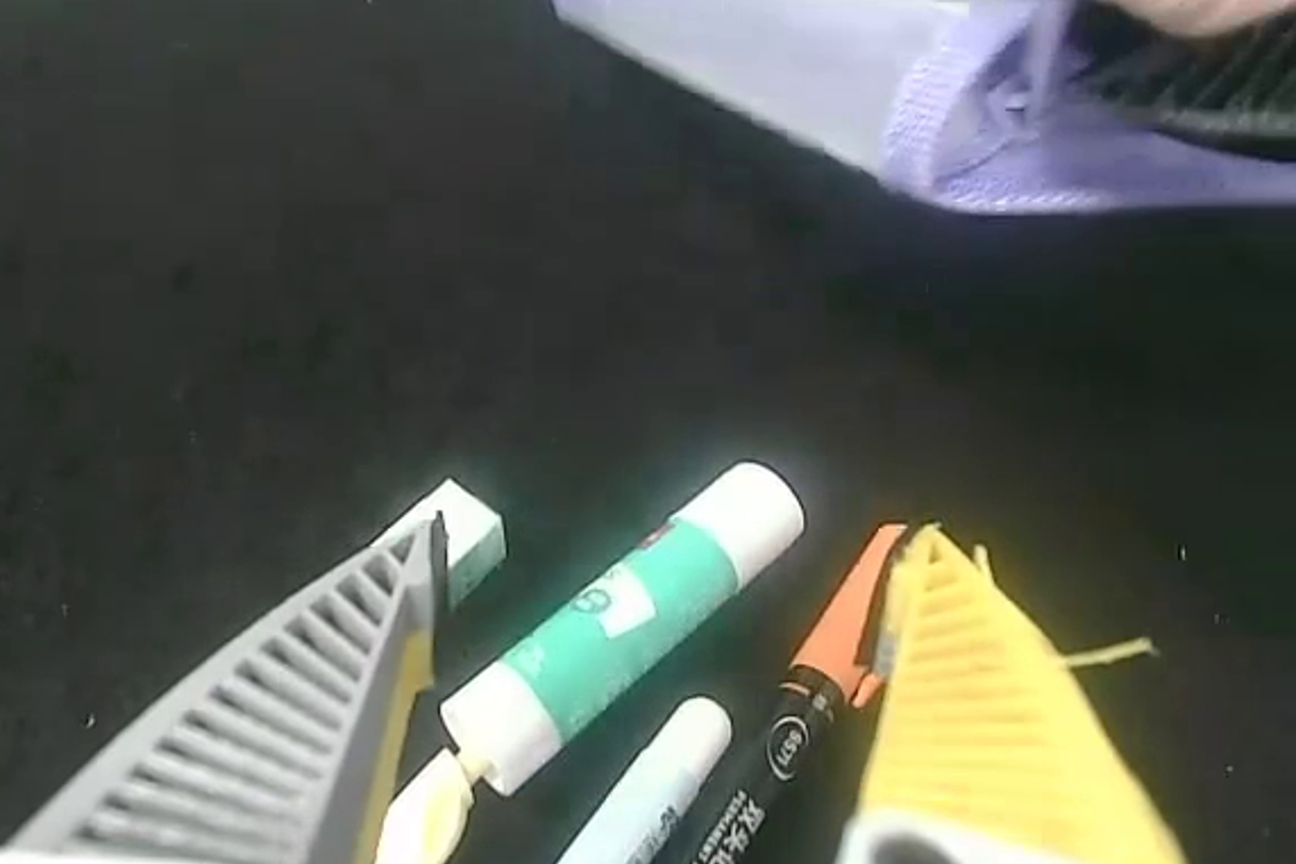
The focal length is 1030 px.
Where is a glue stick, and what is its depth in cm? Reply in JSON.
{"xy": [625, 620], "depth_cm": 19.8}
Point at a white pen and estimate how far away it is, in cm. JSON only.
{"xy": [625, 835], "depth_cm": 17.9}
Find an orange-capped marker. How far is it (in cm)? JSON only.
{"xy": [818, 667], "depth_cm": 19.7}
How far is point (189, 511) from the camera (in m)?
0.23
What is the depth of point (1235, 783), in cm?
19.2
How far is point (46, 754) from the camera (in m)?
0.20
